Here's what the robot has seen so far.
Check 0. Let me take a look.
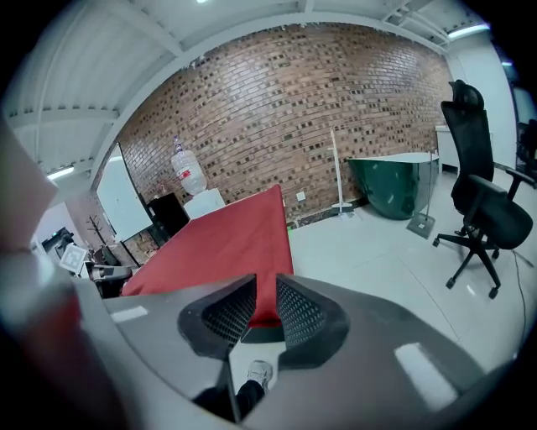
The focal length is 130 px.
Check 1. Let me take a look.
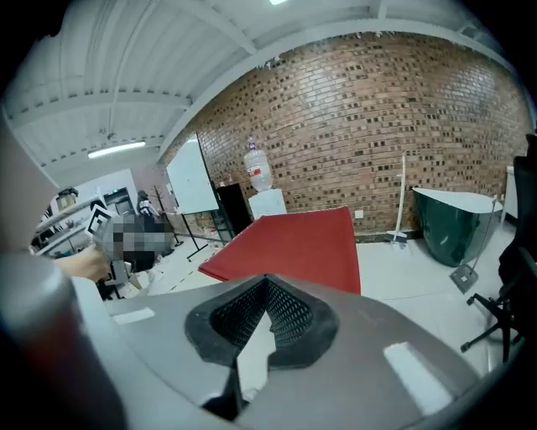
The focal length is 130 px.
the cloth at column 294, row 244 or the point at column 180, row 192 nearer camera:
the cloth at column 294, row 244
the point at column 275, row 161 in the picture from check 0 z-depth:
1.30 m
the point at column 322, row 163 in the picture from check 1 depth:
1.25 m
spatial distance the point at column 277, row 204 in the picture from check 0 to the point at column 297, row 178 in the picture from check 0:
1.05 m
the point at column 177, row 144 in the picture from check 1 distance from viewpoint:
2.23 m
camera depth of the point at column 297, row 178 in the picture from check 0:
1.36 m
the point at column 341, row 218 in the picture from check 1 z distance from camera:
0.58 m
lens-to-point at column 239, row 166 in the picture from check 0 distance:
1.34 m
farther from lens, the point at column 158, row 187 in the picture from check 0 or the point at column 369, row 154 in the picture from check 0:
the point at column 158, row 187 in the picture from check 0
